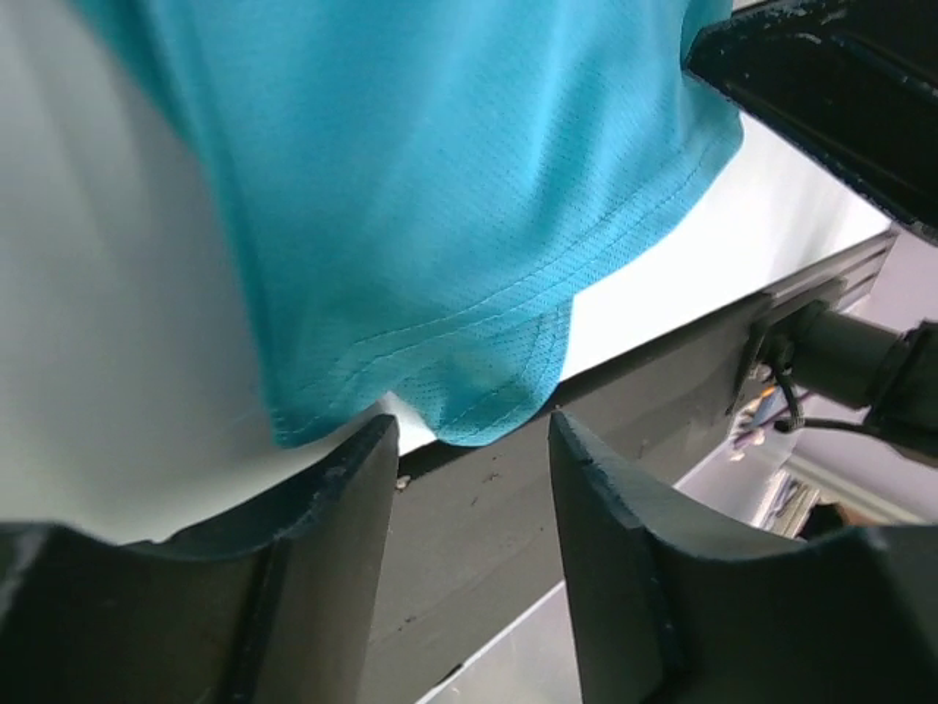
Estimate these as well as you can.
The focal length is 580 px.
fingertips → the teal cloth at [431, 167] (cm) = 6
